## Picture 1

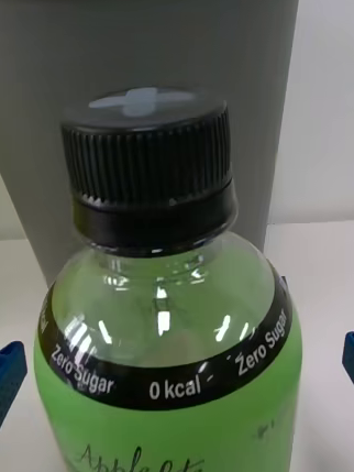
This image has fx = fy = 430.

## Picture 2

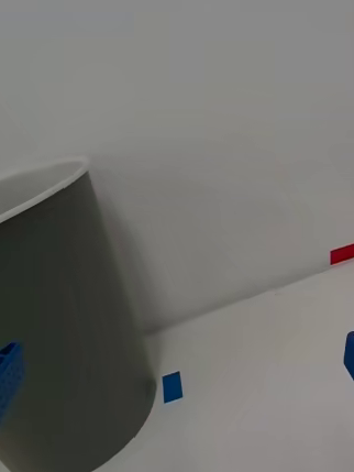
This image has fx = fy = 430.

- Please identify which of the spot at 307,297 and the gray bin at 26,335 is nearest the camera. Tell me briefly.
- The gray bin at 26,335 is nearer the lens.
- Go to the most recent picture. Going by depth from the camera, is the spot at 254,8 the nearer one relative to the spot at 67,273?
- No
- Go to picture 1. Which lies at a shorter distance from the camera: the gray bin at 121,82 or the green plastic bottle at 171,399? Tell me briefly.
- The green plastic bottle, I think.
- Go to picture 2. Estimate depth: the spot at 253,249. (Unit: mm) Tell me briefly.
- I'd say 508 mm.
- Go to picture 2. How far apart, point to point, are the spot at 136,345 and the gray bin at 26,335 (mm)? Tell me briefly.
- Best guess: 117 mm.
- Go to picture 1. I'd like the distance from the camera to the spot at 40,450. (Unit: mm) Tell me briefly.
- Roughly 246 mm.
